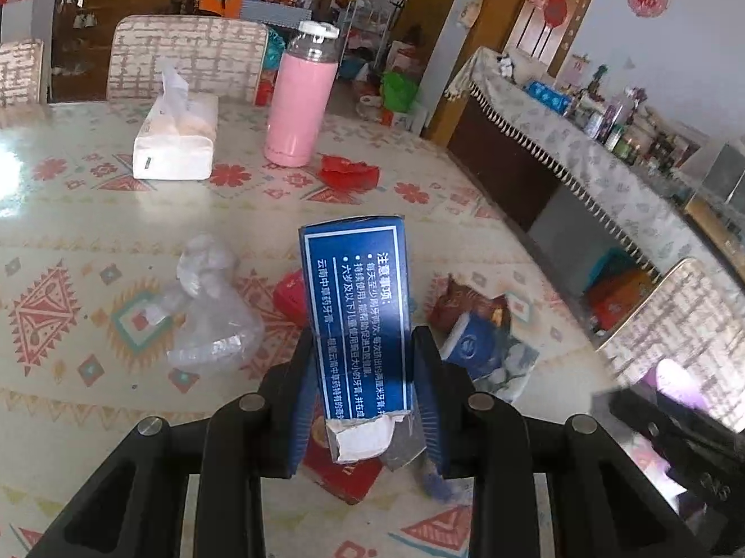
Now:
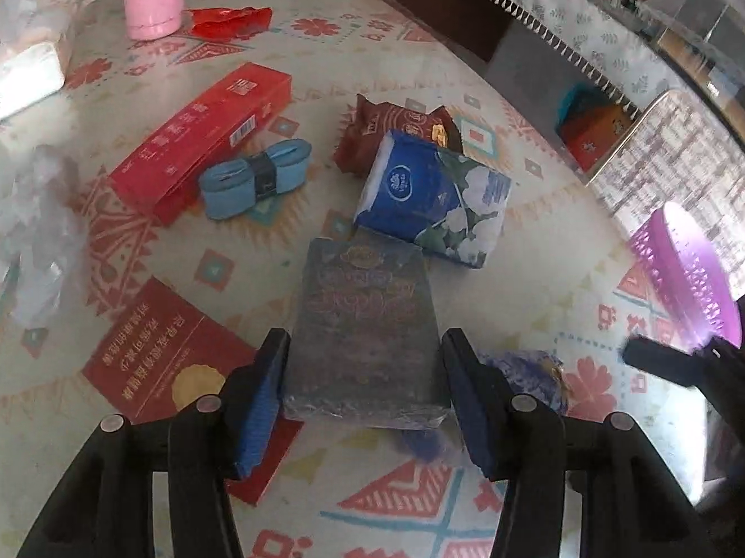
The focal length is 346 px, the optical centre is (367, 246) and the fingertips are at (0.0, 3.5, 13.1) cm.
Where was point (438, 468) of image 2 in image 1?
[465, 518]
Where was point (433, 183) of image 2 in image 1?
[488, 350]
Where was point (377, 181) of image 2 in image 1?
[456, 341]
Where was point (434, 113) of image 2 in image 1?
[496, 300]
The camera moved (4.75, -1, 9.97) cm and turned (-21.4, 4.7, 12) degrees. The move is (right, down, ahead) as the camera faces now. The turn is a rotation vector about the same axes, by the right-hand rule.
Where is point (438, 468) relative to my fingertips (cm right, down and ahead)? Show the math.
Match in image 1: (465, 518)
Lens distortion: too large to triangulate
Depth ≈ 13.4 cm
Right of the camera ≈ 3.3 cm
Down from the camera ≈ 10.3 cm
From the fingertips = (right, down, depth) − fingertips = (3.3, 10.3, 13.4) − (0.0, 3.5, 13.1) = (3.3, 6.8, 0.3) cm
Between the fingers? no
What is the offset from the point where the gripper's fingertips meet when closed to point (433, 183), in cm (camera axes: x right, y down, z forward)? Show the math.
Match in image 1: (488, 350)
Lens distortion: too large to triangulate
Depth ≈ 17.2 cm
Right of the camera = (x − centre x) × depth / focal length = (433 − 367) × 17.2 / 346 = 3.3 cm
Down from the camera = (y − centre y) × depth / focal length = (183 − 246) × 17.2 / 346 = -3.1 cm
From the fingertips = (right, down, depth) − fingertips = (3.3, -3.1, 17.2) − (0.0, 3.5, 13.1) = (3.3, -6.6, 4.1) cm
Between the fingers? no
